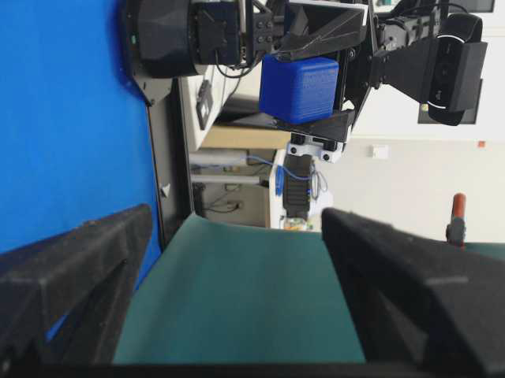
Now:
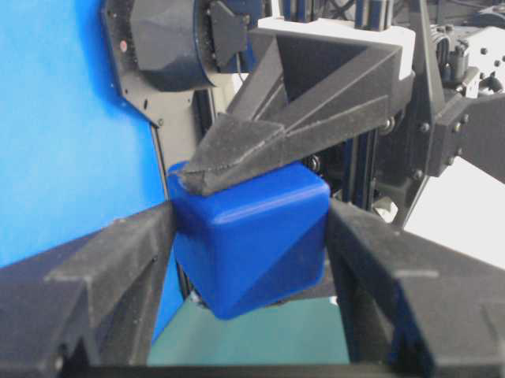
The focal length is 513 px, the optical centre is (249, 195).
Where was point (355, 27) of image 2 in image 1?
[340, 2]
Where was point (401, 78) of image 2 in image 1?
[363, 24]
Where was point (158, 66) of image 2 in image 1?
[158, 56]
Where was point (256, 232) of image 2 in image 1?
[313, 76]
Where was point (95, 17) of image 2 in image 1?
[115, 16]
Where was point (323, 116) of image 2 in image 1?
[334, 35]
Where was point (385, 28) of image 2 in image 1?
[354, 3]
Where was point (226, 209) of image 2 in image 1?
[302, 64]
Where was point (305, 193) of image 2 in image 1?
[331, 62]
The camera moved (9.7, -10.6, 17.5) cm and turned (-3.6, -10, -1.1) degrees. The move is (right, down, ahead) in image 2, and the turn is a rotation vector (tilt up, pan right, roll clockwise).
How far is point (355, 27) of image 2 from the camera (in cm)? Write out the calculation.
In image 1: (340, 2)
Lens distortion: small
With the camera's turn undone = (340, 2) rotated by (3.6, 10, 1.1) degrees = (445, -44)
Shift in x = 445 − 355 = 90 px
Pixels from centre = 445 − 249 = 196 px
Depth = (focal length × move right − pixels from centre × move ahead) / shift = (513 × 9.7 − 196 × 17.5) / 90 = (4976.1 − 3430) / 90 = 1546.1 / 90 = 17.2 cm
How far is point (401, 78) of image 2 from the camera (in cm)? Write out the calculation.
In image 1: (363, 24)
Lens distortion: small
With the camera's turn undone = (363, 24) rotated by (3.6, 10, 1.1) degrees = (470, -21)
Shift in y = -21 − 78 = -99 px
Pixels from centre = -21 − 195 = -216 px
Depth = (focal length × move down − pixels from centre × move ahead) / shift = (513 × (-10.6) − (-216) × 17.5) / (-99) = (-5437.8 − (-3780)) / (-99) = -1657.8 / (-99) = 16.7 cm
